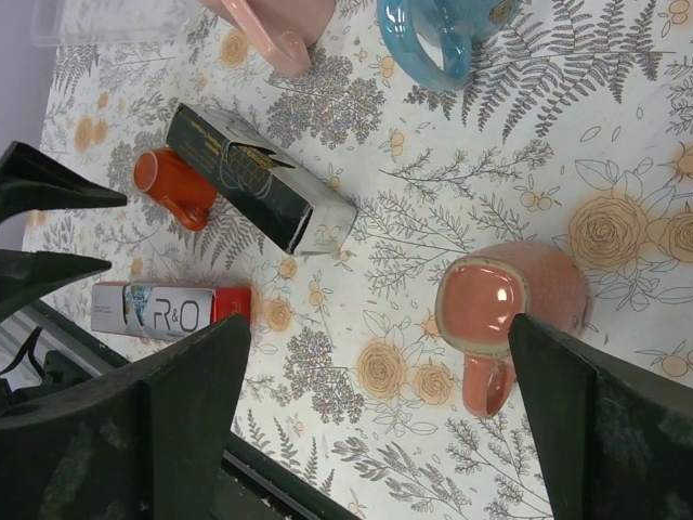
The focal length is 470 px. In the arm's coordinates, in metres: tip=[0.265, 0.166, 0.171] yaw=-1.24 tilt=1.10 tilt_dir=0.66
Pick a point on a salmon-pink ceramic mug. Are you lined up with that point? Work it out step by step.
Salmon-pink ceramic mug: at (512, 278)
Where the gripper would land if it went straight down: (465, 322)
Offset right in the picture ≈ 0.022 m
Offset up in the picture ≈ 0.018 m
Picture right, in the arm's axes = (cos(yaw), sin(yaw)) = (cos(-1.24), sin(-1.24)) = (0.325, -0.946)
Picture up, in the arm's axes = (-sin(yaw), cos(yaw)) = (0.946, 0.325)
Move = offset right * picture right + offset up * picture up = 0.022 * (0.325, -0.946) + 0.018 * (0.946, 0.325) = (0.024, -0.015) m
Goal = tip + move = (0.265, 0.166) + (0.024, -0.015) = (0.289, 0.151) m
Length of the move = sqrt(0.024^2 + (-0.015)^2) = 0.028 m
Lined up (within 0.02 m)? 0.028 >= 0.02, so no
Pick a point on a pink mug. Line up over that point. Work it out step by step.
Pink mug: at (283, 24)
Where the gripper would land if it went straight down: (465, 322)
Offset right in the picture ≈ -0.155 m
Offset up in the picture ≈ 0.224 m
Picture right, in the arm's axes = (cos(yaw), sin(yaw)) = (cos(-1.24), sin(-1.24)) = (0.325, -0.946)
Picture up, in the arm's axes = (-sin(yaw), cos(yaw)) = (0.946, 0.325)
Move = offset right * picture right + offset up * picture up = -0.155 * (0.325, -0.946) + 0.224 * (0.946, 0.325) = (0.162, 0.219) m
Goal = tip + move = (0.265, 0.166) + (0.162, 0.219) = (0.427, 0.385) m
Length of the move = sqrt(0.162^2 + 0.219^2) = 0.272 m
Lined up already (within 0.02 m)? 0.272 >= 0.02, so no
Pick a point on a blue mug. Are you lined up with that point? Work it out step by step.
Blue mug: at (455, 22)
Where the gripper would land if it went straight down: (465, 322)
Offset right in the picture ≈ -0.019 m
Offset up in the picture ≈ 0.178 m
Picture right, in the arm's axes = (cos(yaw), sin(yaw)) = (cos(-1.24), sin(-1.24)) = (0.325, -0.946)
Picture up, in the arm's axes = (-sin(yaw), cos(yaw)) = (0.946, 0.325)
Move = offset right * picture right + offset up * picture up = -0.019 * (0.325, -0.946) + 0.178 * (0.946, 0.325) = (0.162, 0.076) m
Goal = tip + move = (0.265, 0.166) + (0.162, 0.076) = (0.427, 0.242) m
Length of the move = sqrt(0.162^2 + 0.076^2) = 0.179 m
Lined up (within 0.02 m)? 0.179 >= 0.02, so no
